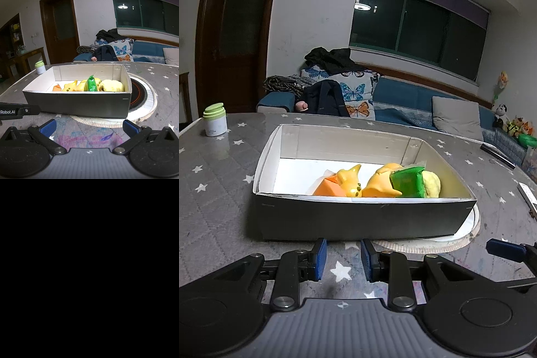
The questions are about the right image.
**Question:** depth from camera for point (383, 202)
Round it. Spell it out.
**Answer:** twenty-one centimetres

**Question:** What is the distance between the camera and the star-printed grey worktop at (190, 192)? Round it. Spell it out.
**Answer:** twenty-five centimetres

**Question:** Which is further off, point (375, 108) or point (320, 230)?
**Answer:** point (375, 108)

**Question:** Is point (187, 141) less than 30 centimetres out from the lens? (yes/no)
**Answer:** no

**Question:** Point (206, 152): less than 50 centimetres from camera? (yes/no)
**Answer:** yes

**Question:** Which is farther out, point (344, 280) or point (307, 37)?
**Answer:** point (307, 37)

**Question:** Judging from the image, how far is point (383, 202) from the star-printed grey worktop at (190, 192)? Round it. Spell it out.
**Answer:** thirty centimetres

